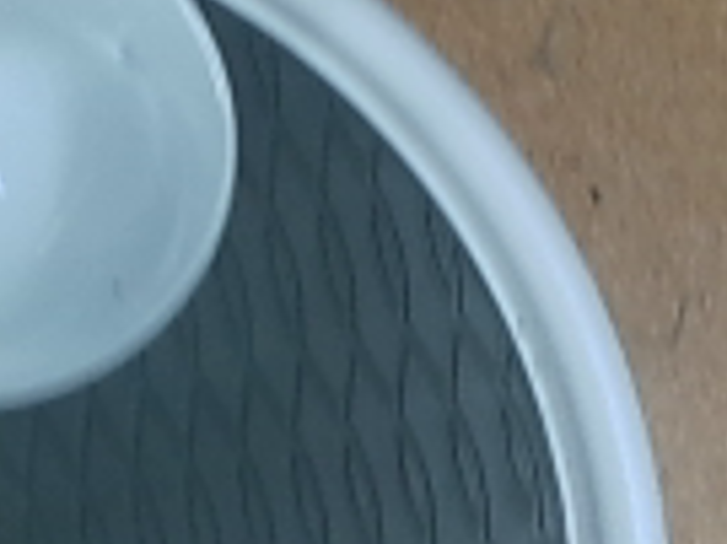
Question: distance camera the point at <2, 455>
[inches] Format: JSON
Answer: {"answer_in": 11.6}

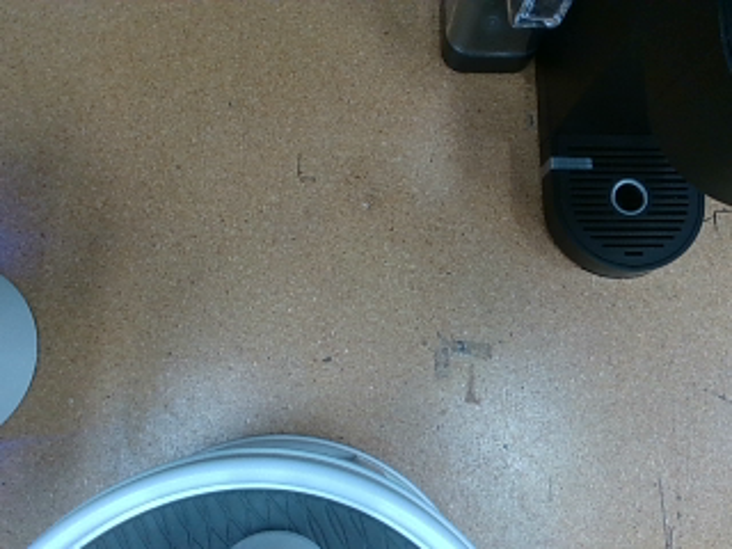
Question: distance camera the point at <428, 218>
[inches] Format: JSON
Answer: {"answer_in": 22.0}

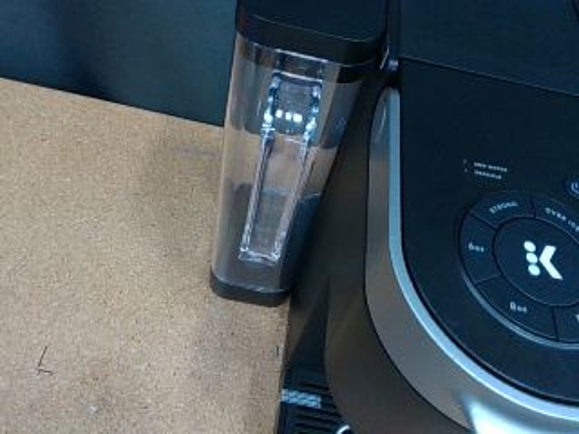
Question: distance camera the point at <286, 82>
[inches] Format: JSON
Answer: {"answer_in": 11.5}

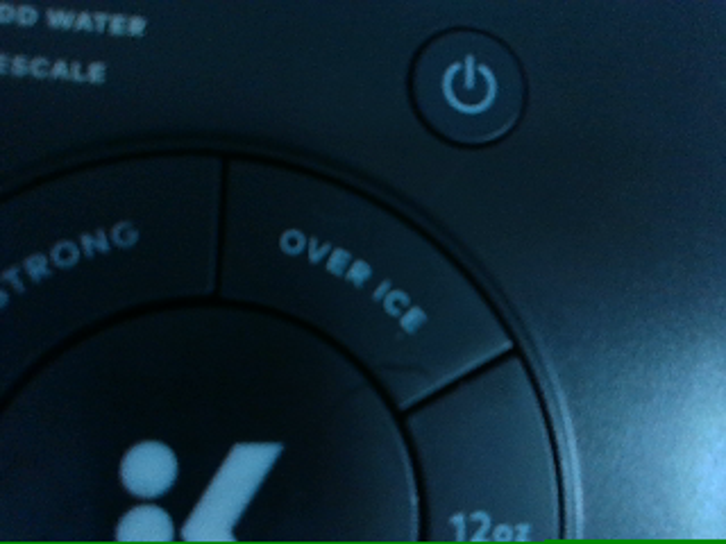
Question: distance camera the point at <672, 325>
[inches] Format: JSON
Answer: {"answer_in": 2.8}

